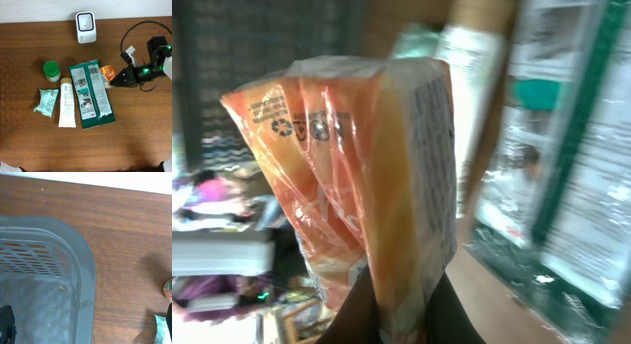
Q: How big is the sideways gap from the hand to the basket at (33,243), and which way, in mm? A rough figure will do. Tell me briefly.
A: It comes to 74 millimeters to the left.
Q: Estimate how far from the lens the basket at (33,243) is. Report lengths in mm. A rough figure will do. Tell me briefly.
A: Somewhere near 201 millimeters.
